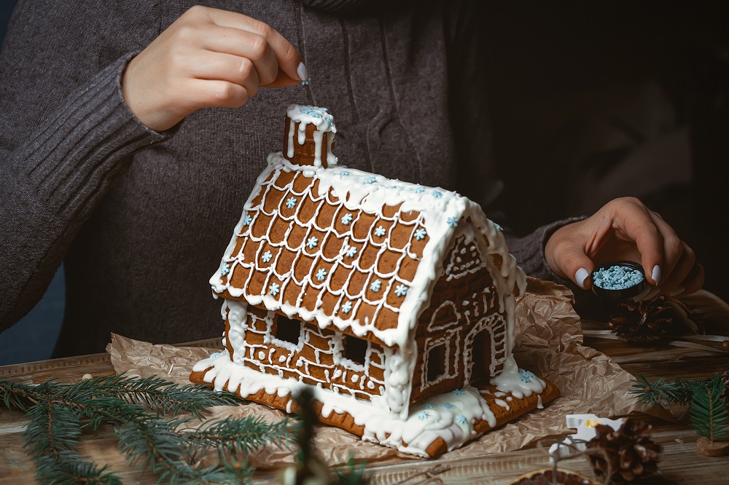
[INFO] the gingerbread house near [369, 303] measured width: 0.212 m.
[INFO] the bowl of blue sprinkles near [619, 280] est. width: 0.047 m.
[INFO] estimated width of the small black bowl near [622, 291]: 0.047 m.
[INFO] the house base near [376, 422] overall length: 0.279 m.
[INFO] length estimate for the pine cone near [651, 320]: 0.078 m.
